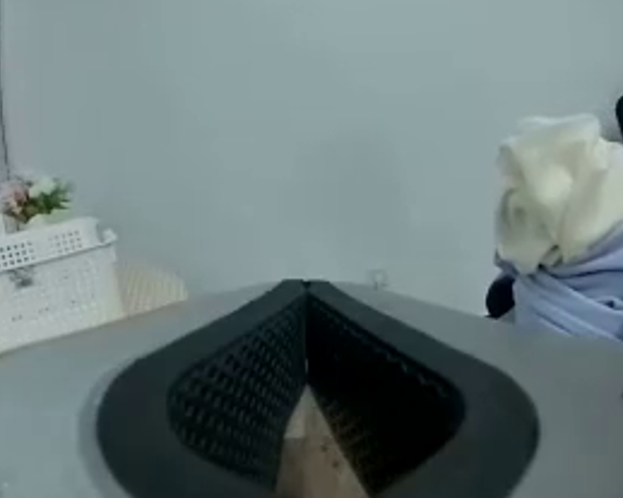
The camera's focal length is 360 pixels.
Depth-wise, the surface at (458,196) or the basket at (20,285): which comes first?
the basket at (20,285)
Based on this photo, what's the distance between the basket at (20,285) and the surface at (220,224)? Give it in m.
0.99 m
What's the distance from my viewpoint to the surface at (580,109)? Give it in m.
1.36 m
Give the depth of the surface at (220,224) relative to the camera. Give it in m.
1.51 m
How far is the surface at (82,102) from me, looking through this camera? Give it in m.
1.31 m
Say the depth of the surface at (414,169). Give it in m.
1.43 m
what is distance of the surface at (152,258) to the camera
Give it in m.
1.57 m
